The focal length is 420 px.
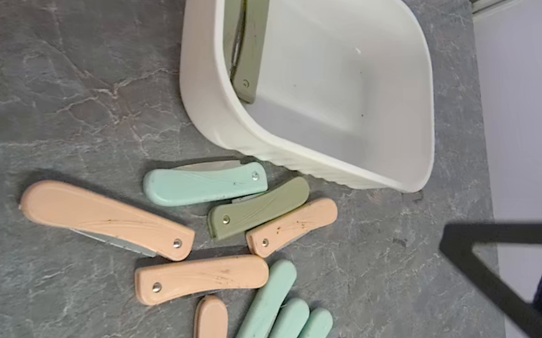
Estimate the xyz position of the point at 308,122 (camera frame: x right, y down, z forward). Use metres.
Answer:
(0.033, -0.038, 0.377)

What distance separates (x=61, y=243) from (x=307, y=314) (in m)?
0.188

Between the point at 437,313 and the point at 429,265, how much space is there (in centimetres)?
5.3

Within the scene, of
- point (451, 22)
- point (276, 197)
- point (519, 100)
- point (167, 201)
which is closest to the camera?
point (167, 201)

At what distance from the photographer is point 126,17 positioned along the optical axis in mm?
272

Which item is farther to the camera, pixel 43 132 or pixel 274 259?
pixel 274 259

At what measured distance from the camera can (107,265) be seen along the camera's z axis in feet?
0.782

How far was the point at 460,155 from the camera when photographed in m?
0.585

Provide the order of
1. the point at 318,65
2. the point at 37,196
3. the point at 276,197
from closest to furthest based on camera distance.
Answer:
1. the point at 37,196
2. the point at 276,197
3. the point at 318,65

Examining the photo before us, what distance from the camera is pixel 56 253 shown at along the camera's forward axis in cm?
22.2

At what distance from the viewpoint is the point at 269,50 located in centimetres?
35.6

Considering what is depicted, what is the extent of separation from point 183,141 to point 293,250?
12.5 cm

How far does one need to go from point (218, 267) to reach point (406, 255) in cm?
25.6

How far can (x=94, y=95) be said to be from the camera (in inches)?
9.83

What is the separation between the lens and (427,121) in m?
0.398

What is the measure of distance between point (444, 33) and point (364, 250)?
1.168 feet

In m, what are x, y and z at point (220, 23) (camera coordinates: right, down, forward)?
(-0.029, -0.077, 0.241)

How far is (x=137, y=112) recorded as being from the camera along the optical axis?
0.268 meters

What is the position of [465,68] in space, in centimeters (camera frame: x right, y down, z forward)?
(29.1, -13.9, 63.8)

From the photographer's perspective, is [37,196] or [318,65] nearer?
[37,196]

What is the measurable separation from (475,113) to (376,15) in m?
0.326

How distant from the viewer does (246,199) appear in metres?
0.309

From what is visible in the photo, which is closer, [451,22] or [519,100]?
[451,22]
